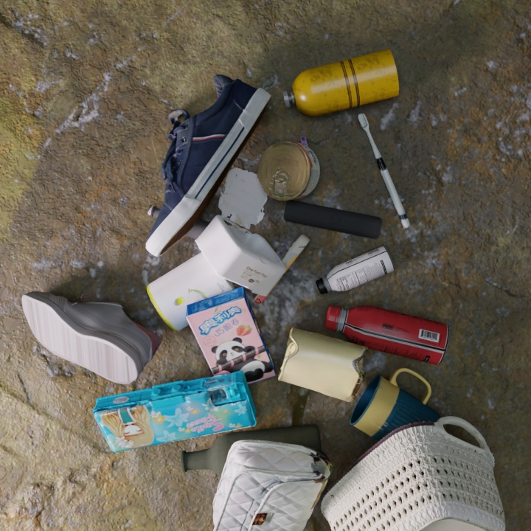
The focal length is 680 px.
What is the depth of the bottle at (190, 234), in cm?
102.3
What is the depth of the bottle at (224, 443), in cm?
100.0
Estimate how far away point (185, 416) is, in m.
0.98
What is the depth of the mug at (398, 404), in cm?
98.4
